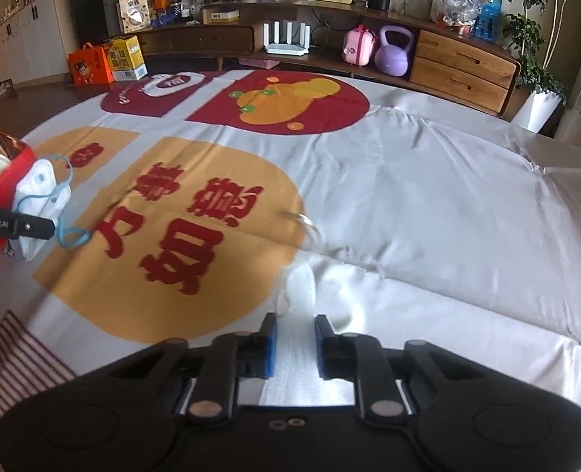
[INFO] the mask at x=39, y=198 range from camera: 20.6 centimetres
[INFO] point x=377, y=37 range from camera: 127.8 centimetres
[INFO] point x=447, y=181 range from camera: 29.1 centimetres
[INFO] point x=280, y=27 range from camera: 146.2 centimetres
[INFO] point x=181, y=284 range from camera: 20.8 centimetres
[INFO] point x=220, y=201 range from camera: 26.2 centimetres
